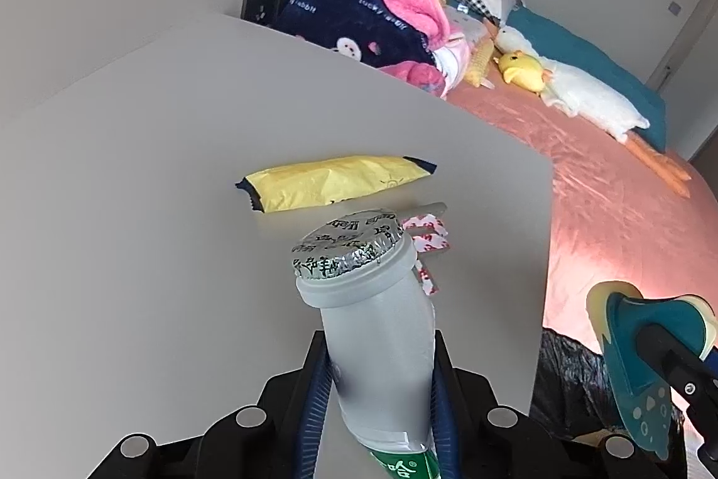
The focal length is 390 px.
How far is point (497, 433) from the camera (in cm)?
7.2
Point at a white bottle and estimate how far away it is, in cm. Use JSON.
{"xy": [354, 264], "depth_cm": 9.5}
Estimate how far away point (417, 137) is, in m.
0.36
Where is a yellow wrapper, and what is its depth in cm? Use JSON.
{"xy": [351, 176], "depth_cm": 27.3}
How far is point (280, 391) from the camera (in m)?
0.09
